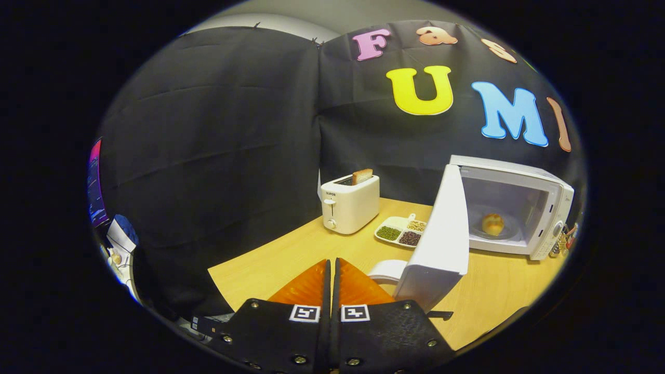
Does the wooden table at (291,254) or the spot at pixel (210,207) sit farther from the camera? the spot at pixel (210,207)
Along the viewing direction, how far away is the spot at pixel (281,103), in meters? 0.680 meters
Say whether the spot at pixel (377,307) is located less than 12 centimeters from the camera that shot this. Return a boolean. true
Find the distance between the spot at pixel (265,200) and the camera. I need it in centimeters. 74.1 centimeters
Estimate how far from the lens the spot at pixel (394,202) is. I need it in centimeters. 71.7 centimeters
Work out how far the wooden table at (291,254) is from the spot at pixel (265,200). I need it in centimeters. 41.3 centimeters
